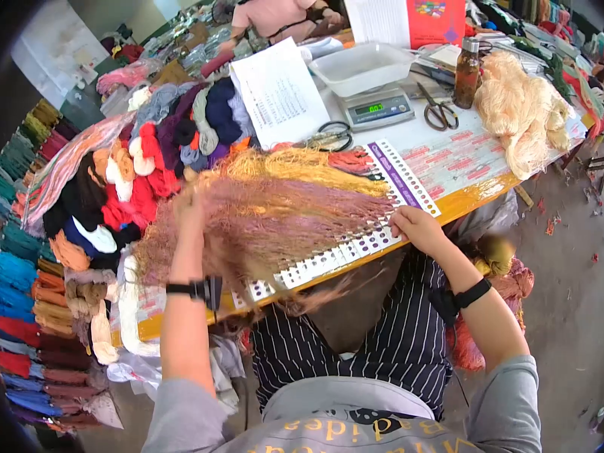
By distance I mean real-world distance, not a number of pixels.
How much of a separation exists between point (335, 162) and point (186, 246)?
1.222 feet

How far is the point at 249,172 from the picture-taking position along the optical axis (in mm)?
577

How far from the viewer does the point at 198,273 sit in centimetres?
36.1

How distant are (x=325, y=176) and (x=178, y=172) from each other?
387mm

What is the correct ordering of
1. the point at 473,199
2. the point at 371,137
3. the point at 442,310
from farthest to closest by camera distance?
the point at 371,137 → the point at 473,199 → the point at 442,310

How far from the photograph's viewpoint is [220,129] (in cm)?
53.8

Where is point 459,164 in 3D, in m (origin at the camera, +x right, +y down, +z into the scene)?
(0.374, -0.152, 0.448)

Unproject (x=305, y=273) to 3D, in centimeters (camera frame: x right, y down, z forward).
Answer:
(0.7, 9.3, 45.8)

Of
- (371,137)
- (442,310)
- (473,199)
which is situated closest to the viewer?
(442,310)

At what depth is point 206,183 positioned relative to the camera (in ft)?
1.876

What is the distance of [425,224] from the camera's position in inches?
13.67

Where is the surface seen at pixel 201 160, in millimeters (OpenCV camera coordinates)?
(-262, -171, 548)

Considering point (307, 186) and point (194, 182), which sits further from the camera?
point (194, 182)

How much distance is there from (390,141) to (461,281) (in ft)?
1.280

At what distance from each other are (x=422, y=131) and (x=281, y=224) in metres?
0.441

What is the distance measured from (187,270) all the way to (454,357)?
998 mm

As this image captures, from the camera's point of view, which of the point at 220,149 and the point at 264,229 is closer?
the point at 264,229

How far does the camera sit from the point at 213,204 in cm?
56.0

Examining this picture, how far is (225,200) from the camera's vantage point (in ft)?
1.829

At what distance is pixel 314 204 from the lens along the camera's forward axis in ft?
1.637

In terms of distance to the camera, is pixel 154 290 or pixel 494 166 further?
pixel 154 290

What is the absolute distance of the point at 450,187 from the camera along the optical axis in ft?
1.422

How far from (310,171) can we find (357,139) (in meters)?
0.163
